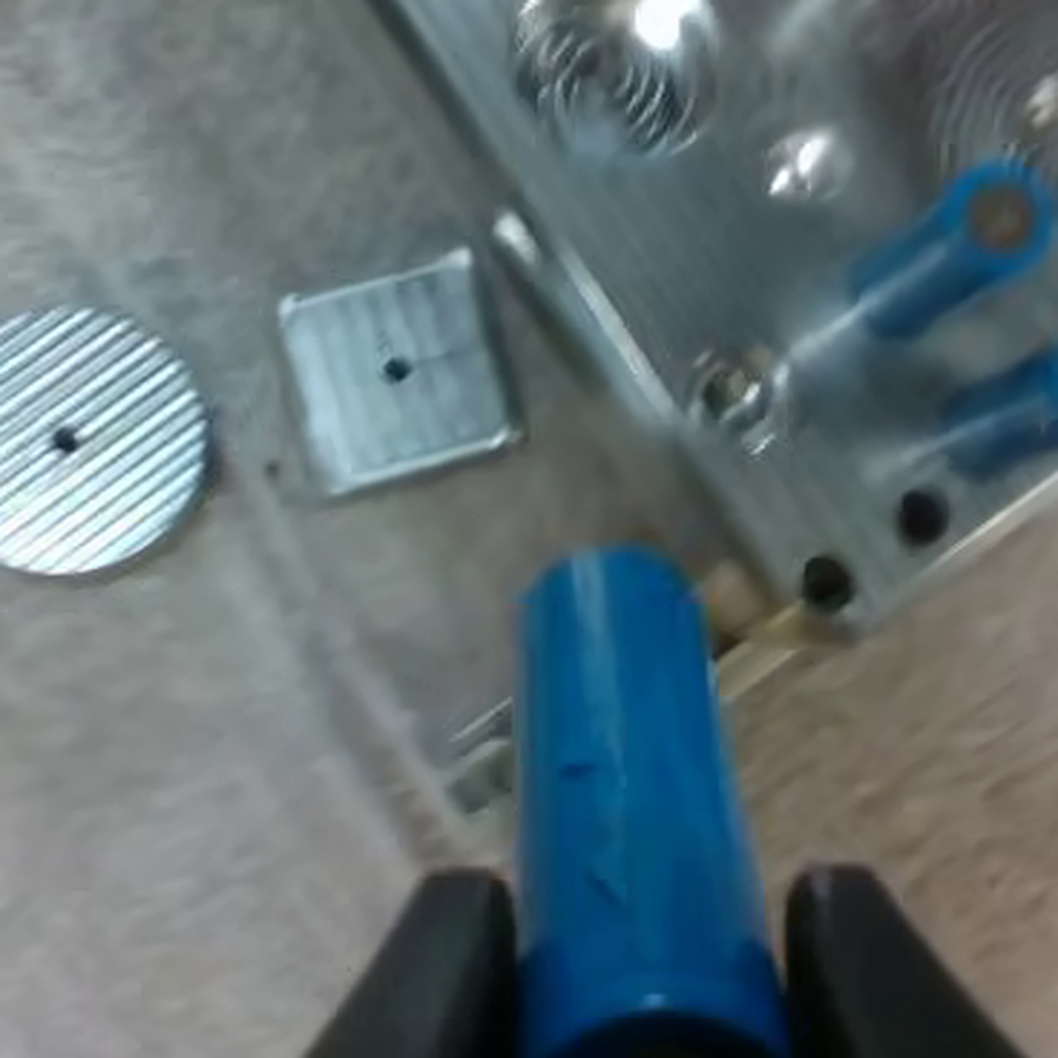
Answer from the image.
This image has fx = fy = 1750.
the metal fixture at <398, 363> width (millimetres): 40
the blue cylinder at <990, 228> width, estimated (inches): 0.6
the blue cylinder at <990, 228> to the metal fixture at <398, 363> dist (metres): 0.117
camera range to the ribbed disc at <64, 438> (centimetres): 32.6
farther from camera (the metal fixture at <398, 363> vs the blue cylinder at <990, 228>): metal fixture
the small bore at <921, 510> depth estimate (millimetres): 323
